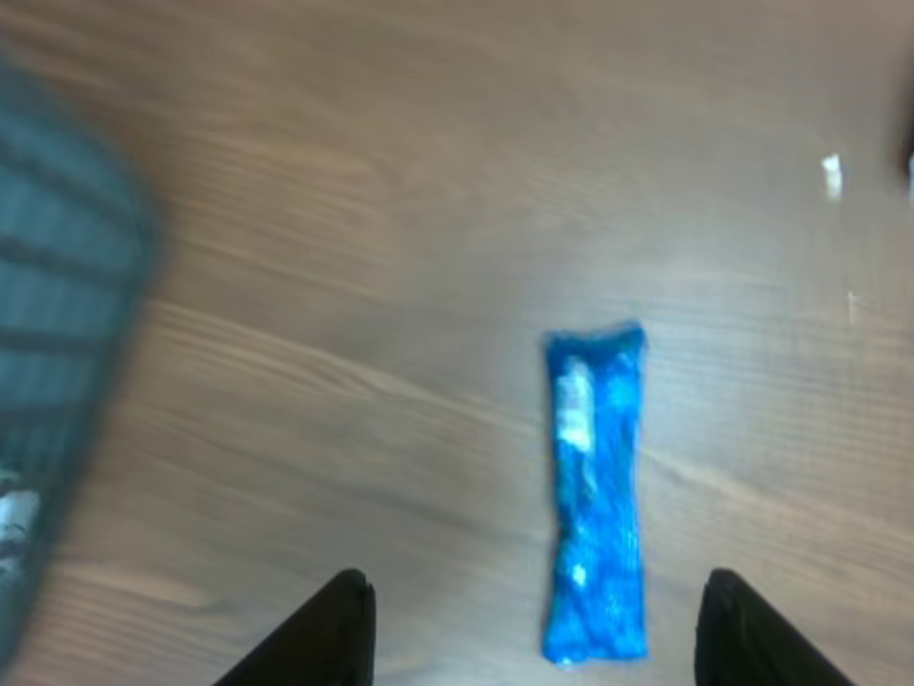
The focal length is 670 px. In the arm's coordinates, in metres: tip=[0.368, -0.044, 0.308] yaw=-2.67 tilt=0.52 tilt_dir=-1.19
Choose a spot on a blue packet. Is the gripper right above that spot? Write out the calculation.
Blue packet: at (596, 493)
Where the gripper would land: (495, 455)
Offset right in the image ≈ 0.058 m
Offset up in the image ≈ -0.019 m
Image right, in the arm's axes = (cos(yaw), sin(yaw)) = (cos(-2.67), sin(-2.67)) = (-0.891, -0.454)
Image up, in the arm's axes = (-sin(yaw), cos(yaw)) = (0.454, -0.891)
Move = offset right * image right + offset up * image up = 0.058 * (-0.891, -0.454) + (-0.019) * (0.454, -0.891) = (-0.060, -0.009) m
Target = tip + move = (0.368, -0.044) + (-0.060, -0.009) = (0.308, -0.053) m
Length of the move = sqrt((-0.060)^2 + (-0.009)^2) = 0.061 m
Lined up (within 0.02 m)? 0.061 >= 0.02, so no
